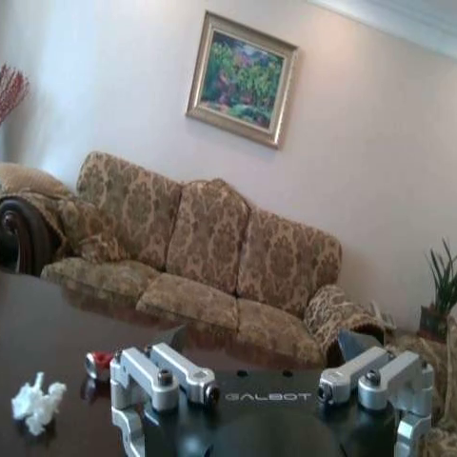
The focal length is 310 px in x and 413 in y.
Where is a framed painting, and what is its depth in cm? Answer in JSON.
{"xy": [240, 94], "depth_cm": 256.9}
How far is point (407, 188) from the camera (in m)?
2.677
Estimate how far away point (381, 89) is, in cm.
262.4
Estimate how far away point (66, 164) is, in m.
2.542
